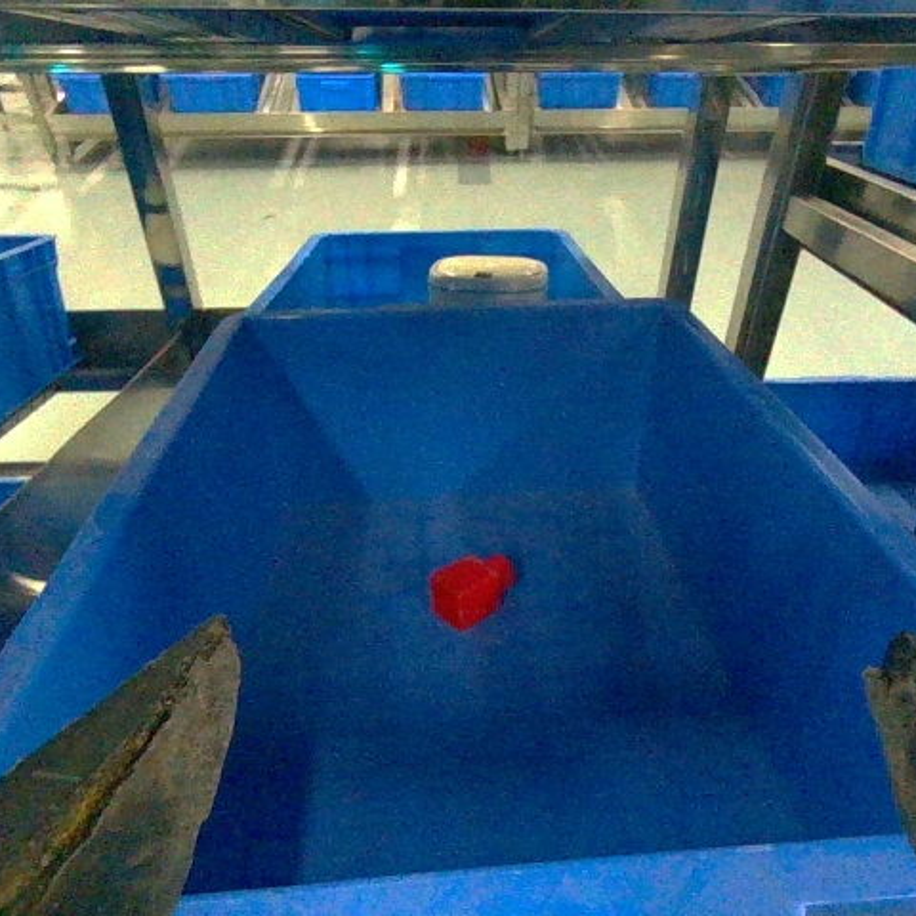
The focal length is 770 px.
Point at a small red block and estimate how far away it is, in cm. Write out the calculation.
Position in the image: (474, 590)
Edge pixels: (432, 610), (516, 568)
Size in the image = sqrt((516 - 432)**2 + (610 - 568)**2) = 94 px
Real size ~ 6.7 cm
Distance = focal length * real size / size in the image = 770 * 6.7 / 94 = 54.9 cm
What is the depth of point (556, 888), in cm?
19.0
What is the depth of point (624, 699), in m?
0.473
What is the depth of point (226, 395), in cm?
50.2
